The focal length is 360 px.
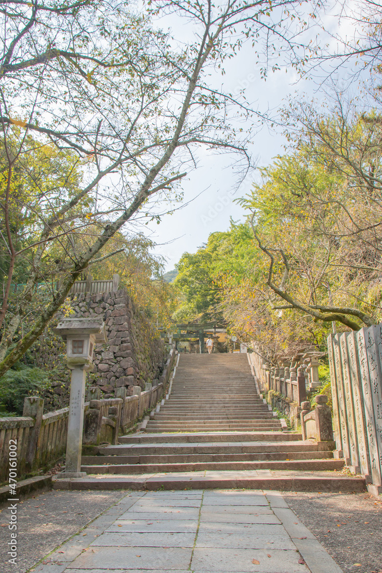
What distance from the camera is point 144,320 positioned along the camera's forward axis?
18.6m

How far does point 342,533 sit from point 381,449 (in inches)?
56.8

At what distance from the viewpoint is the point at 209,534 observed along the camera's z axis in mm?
3084

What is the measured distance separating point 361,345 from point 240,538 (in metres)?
2.98

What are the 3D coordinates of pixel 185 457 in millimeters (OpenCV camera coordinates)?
(-94, 3103, 6578)

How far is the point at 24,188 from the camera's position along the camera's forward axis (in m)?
7.36

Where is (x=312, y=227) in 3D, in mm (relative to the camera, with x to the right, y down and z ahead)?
(3358, -1632, 9977)

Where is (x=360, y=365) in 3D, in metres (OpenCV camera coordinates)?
(2.28, 1.07, 4.88)

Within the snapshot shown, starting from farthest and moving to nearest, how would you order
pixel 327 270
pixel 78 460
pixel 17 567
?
pixel 327 270
pixel 78 460
pixel 17 567

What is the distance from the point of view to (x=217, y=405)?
48.3ft

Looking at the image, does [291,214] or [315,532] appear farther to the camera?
[291,214]

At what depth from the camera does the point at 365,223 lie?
8.38 metres

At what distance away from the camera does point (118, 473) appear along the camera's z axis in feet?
19.9

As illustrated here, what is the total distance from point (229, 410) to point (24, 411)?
10.0 m

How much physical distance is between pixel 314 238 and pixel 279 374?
565 centimetres

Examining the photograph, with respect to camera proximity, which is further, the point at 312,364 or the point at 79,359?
the point at 312,364

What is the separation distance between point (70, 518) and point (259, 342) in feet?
43.5

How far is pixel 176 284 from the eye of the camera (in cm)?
3512

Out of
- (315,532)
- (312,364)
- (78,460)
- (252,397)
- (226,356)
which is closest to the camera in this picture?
(315,532)

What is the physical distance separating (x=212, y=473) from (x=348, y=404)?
2352 millimetres

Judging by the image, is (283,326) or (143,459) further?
(283,326)

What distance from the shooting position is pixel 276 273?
12586 mm

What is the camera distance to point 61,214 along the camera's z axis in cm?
566
